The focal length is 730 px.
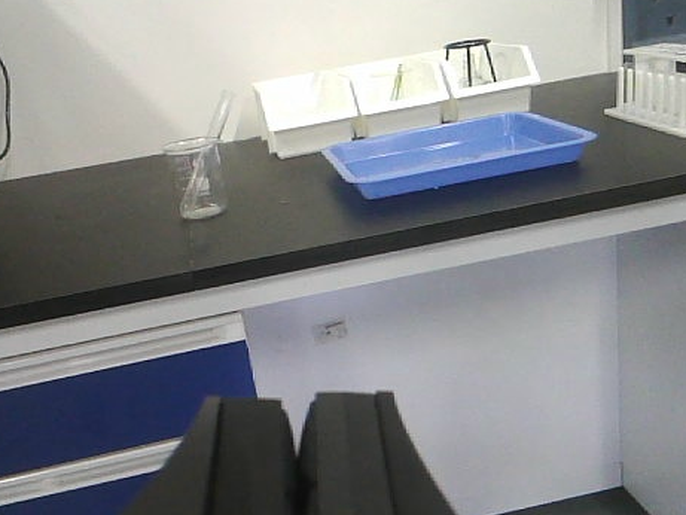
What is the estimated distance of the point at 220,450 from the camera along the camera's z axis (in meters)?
0.097

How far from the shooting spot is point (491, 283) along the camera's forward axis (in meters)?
1.281

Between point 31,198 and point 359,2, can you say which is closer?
point 31,198

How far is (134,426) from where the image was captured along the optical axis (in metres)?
0.841

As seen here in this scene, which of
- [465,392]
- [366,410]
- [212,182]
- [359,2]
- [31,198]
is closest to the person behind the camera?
[366,410]

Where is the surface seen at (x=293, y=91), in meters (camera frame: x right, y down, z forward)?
(-0.094, -0.321, 1.412)

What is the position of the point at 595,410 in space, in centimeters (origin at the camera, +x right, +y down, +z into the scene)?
(47.1, 28.5, 140.3)

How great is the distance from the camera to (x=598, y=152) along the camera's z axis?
0.996 m

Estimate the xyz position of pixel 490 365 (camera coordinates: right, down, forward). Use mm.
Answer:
(263, 194, 1328)

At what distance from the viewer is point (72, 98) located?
1.397 metres

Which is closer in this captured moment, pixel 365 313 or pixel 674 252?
pixel 674 252

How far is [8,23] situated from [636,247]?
1184mm

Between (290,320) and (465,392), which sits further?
(465,392)

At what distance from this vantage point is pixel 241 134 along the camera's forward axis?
58.23 inches

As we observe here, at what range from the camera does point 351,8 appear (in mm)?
1444

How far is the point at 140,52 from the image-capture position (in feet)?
4.580

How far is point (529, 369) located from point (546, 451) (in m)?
0.180

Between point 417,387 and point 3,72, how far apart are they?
969 mm

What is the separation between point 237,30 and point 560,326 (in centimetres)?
82.2

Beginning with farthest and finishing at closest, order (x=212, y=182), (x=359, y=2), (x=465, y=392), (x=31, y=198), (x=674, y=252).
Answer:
(x=359, y=2)
(x=465, y=392)
(x=31, y=198)
(x=674, y=252)
(x=212, y=182)

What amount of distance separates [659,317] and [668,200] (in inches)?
15.99

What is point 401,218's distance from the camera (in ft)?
2.821

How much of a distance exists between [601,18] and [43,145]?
3.792 ft
